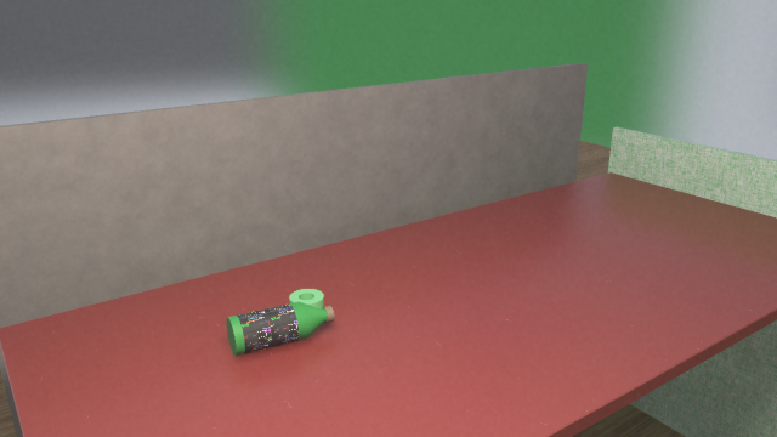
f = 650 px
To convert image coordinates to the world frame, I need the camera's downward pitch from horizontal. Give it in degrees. 20
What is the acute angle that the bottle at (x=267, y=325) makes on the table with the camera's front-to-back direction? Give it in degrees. 64
